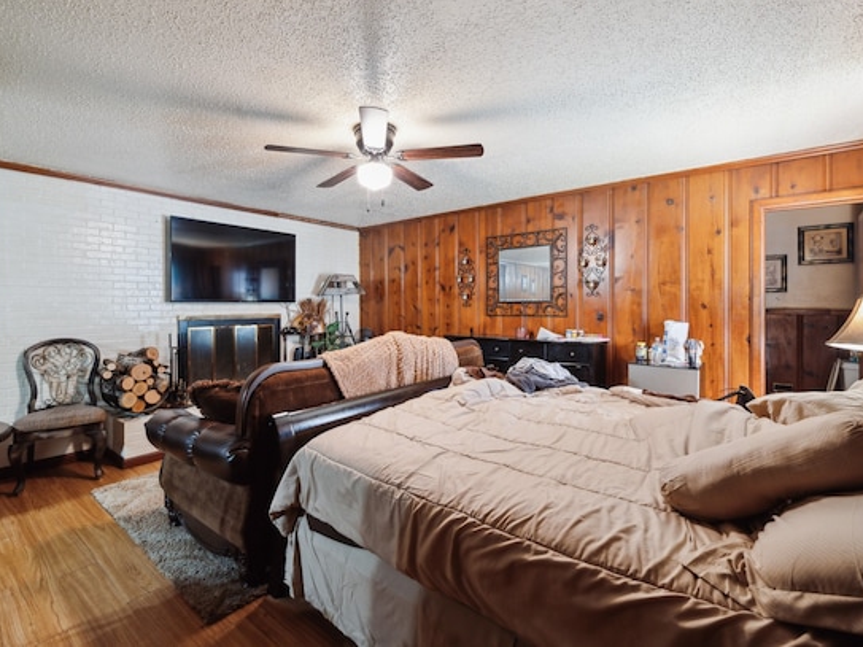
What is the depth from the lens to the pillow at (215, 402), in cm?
213.1
